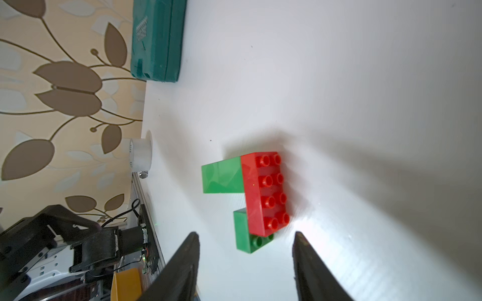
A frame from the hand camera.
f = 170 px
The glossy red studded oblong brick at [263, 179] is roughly 3.4 centimetres across.
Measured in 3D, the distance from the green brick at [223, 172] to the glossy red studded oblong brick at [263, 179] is 4.8 centimetres.
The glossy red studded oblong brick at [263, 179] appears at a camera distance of 14.1 centimetres.
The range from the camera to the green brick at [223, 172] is 17.1 centimetres.
